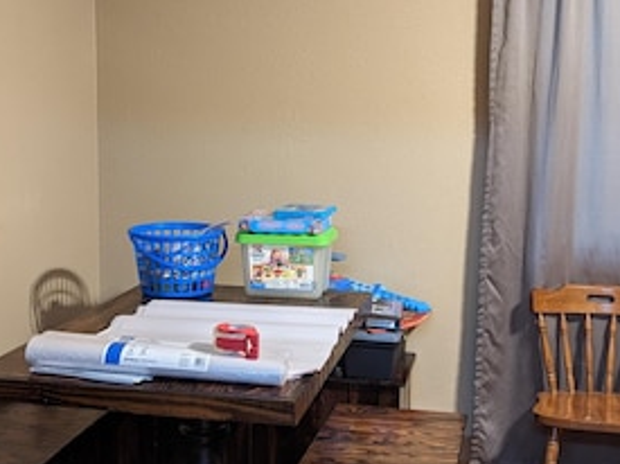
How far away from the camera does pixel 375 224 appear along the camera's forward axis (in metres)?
3.48

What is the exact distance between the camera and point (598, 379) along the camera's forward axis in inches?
131

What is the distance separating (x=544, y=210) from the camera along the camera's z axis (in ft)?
10.7

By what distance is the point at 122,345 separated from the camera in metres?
1.99

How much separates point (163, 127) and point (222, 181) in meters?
0.29

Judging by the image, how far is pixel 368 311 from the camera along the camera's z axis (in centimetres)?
294

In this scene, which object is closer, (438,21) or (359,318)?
(359,318)

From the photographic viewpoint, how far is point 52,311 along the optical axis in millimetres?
3305

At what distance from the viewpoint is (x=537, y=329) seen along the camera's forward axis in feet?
10.8

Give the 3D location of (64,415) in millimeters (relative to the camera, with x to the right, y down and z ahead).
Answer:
(-677, 505, 2708)

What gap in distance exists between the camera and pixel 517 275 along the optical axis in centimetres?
332

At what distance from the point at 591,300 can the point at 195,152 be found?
146cm

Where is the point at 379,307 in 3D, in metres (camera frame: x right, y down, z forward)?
(0.22, 0.24, 3.18)

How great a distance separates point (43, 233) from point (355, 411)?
1214 mm

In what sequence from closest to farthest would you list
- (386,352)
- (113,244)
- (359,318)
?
1. (359,318)
2. (386,352)
3. (113,244)

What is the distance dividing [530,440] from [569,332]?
404 mm

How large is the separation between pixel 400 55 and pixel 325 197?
1.84 ft

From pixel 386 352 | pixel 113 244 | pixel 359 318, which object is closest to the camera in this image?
pixel 359 318

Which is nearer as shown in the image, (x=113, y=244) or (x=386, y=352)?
(x=386, y=352)

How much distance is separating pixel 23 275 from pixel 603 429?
1.82 m

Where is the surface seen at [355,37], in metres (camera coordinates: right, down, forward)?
(0.16, -0.68, 3.41)

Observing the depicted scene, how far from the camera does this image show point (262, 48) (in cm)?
348

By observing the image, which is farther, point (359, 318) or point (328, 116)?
point (328, 116)
